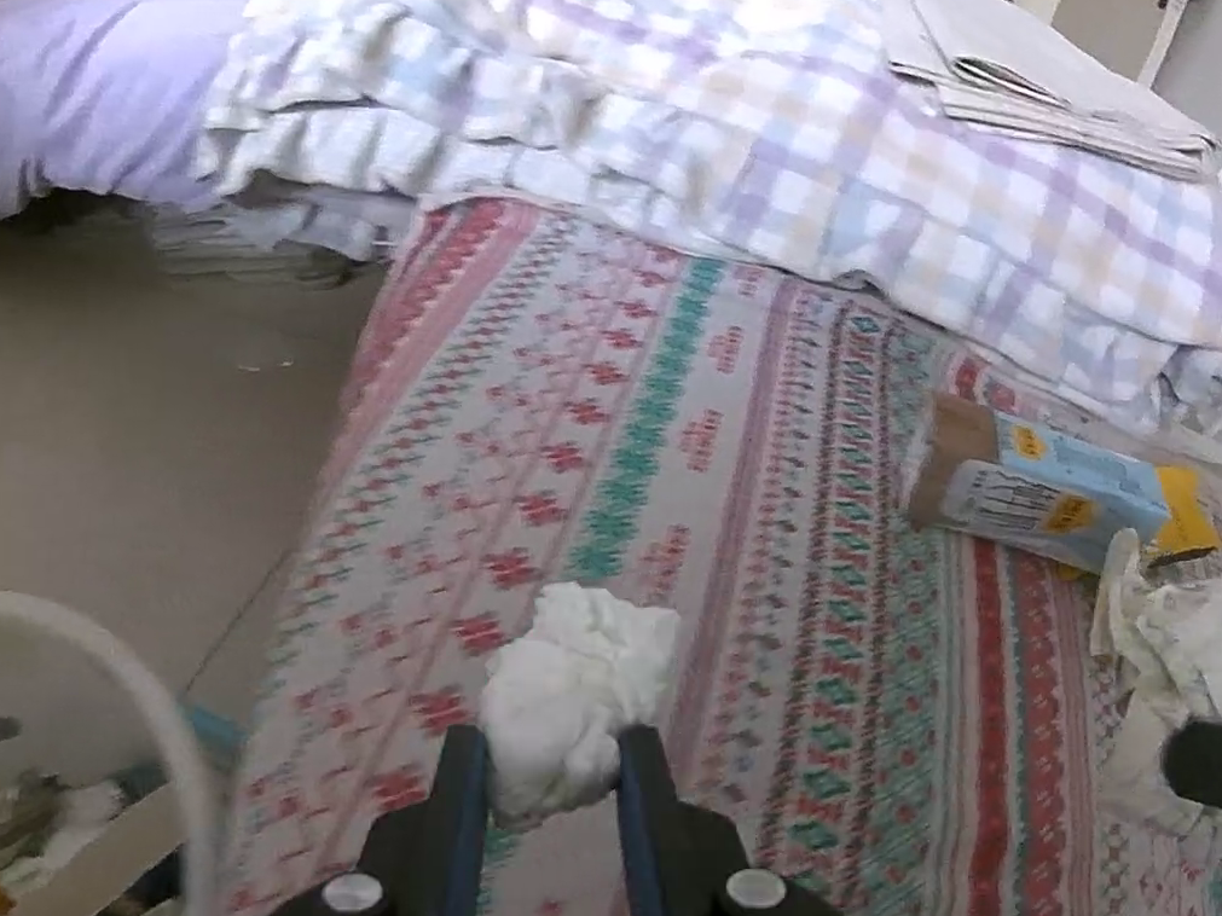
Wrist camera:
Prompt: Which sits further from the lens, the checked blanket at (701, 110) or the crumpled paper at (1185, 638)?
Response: the checked blanket

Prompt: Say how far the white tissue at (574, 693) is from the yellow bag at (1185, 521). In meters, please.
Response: approx. 0.37 meters

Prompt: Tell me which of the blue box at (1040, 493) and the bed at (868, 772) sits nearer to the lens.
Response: the bed

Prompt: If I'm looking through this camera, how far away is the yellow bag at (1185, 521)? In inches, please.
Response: approx. 11 inches

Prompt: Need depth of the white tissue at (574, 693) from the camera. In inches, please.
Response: approx. 5 inches

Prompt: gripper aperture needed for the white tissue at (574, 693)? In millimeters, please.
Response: approx. 25 millimeters

